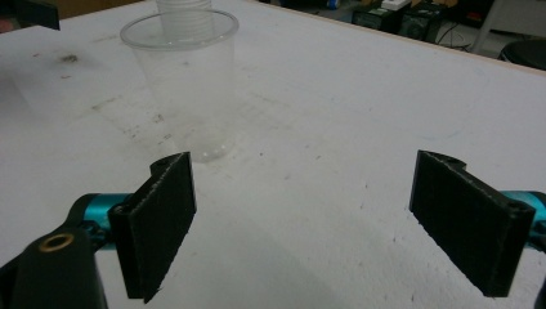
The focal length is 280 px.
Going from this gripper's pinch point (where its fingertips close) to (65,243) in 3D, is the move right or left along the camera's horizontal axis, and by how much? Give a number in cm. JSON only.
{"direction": "left", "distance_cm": 5.0}

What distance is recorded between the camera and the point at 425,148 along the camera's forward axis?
225 millimetres

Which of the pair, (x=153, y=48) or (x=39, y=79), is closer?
(x=153, y=48)

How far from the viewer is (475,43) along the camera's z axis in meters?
1.421

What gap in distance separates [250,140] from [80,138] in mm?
147

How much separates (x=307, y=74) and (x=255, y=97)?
0.075 m

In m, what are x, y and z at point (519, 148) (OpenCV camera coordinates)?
(0.200, -0.004, 0.224)

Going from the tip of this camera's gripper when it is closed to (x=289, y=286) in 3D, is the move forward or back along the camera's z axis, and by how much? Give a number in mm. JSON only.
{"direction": "forward", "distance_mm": 35}

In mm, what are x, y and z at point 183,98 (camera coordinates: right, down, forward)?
(-59, -37, 184)

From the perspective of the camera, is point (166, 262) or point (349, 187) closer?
point (166, 262)

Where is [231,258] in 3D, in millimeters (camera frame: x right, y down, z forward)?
(-24, 59, 159)

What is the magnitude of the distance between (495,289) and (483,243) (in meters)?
0.011

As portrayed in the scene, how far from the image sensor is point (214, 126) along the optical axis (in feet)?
0.683

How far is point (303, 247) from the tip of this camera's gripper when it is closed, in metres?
0.071

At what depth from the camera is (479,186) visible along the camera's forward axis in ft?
0.239

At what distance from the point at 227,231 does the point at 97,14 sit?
532mm

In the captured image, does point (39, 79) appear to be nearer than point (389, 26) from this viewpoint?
Yes

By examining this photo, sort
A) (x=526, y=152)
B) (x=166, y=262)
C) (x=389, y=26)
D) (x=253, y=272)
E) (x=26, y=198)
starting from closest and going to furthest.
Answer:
(x=166, y=262) → (x=253, y=272) → (x=26, y=198) → (x=526, y=152) → (x=389, y=26)

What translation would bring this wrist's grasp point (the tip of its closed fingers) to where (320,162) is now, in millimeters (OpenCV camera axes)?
(27, 0, 103)

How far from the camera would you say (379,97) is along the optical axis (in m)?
0.284

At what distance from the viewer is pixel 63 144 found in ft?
0.763

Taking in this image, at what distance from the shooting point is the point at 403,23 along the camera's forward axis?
1.474 m

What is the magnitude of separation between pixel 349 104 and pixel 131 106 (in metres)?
0.214

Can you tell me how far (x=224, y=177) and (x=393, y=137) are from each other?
0.144 m

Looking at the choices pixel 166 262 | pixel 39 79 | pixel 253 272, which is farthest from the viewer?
pixel 39 79

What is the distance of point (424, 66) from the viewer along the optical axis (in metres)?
0.335

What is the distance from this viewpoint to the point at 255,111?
0.874ft
